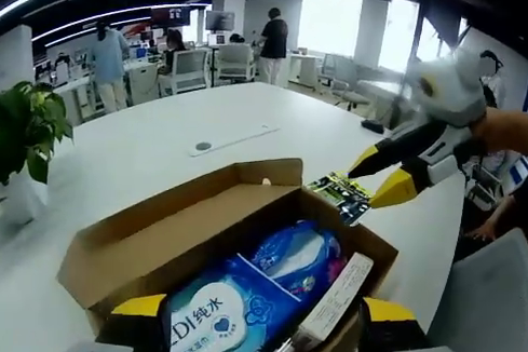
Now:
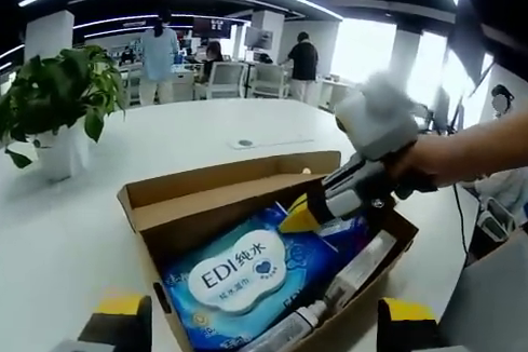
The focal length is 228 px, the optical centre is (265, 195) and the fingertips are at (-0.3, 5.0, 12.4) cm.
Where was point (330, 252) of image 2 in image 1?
[292, 301]
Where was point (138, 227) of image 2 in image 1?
[84, 304]
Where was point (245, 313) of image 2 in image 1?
out of view
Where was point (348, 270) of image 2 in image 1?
[313, 318]
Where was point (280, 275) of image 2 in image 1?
[240, 332]
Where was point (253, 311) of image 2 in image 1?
out of view
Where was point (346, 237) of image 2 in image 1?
[313, 268]
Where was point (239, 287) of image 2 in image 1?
[199, 346]
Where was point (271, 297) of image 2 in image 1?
out of view
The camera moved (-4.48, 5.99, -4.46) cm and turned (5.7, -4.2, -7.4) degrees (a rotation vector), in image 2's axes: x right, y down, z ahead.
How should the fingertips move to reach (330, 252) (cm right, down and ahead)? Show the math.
Same point in image 1: (292, 301)
Lens distortion: small
Without the rotation = (292, 301) rotated by (-5.7, 4.2, 7.4) degrees = (295, 335)
Disparity in y = 335 - 252 = 83 px
Pixels from centre = 335 - 195 = 140 px
Depth = (focal length · move down - pixels from centre · move ahead) / disparity = (228 · 5.99 - 140 · (-4.46)) / 83 = (1365.72 - (-624.4)) / 83 = 1990.12 / 83 = 24.0 cm
Right of the camera ≈ 7.2 cm
Down from the camera ≈ 6.3 cm
From the fingertips = (right, down, depth) - fingertips = (7.2, 6.3, 24.0) - (-0.3, 5.0, 12.4) = (7.5, 1.3, 11.6) cm
Between the fingers? no
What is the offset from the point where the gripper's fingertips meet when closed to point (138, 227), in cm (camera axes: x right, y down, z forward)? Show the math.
Same point in image 1: (84, 304)
Lens distortion: too large to triangulate
Depth ≈ 19.5 cm
Right of the camera ≈ -12.3 cm
Down from the camera ≈ 3.1 cm
From the fingertips = (right, down, depth) - fingertips = (-12.3, 3.1, 19.5) - (-0.3, 5.0, 12.4) = (-12.0, -1.9, 7.1) cm
Between the fingers? no
